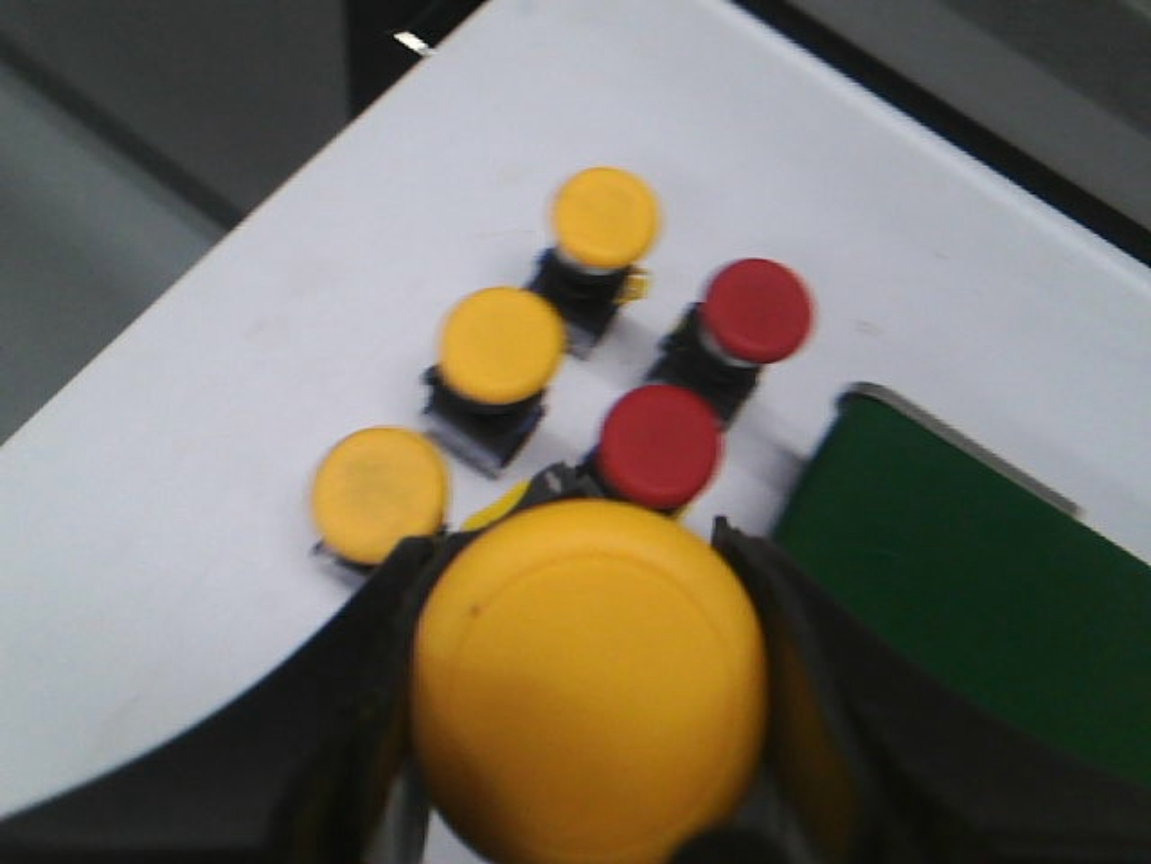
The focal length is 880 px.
Q1. Robot gripper fingers open to 0.05 meters: is the red button seen at [758, 305] narrow enough to fit between them?
A1. yes

Q2. What is the camera-frame offset (left/right, up/down, forward/back) of the red button seen at [758, 305] relative to the yellow button seen at [588, 679]?
A2. 0.057 meters to the right / 0.058 meters up / 0.191 meters forward

